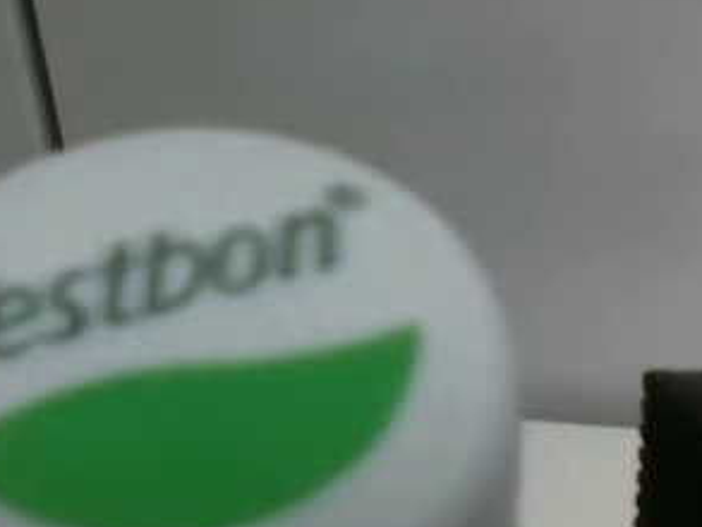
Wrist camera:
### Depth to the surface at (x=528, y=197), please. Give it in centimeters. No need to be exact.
26 centimeters

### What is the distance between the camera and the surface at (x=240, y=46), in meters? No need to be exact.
0.25 meters

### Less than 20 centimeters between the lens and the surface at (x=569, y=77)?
no

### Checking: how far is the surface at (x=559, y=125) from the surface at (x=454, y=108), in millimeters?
18 millimeters

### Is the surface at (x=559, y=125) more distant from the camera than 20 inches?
no

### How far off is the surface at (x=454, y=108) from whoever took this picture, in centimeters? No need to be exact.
25 centimeters

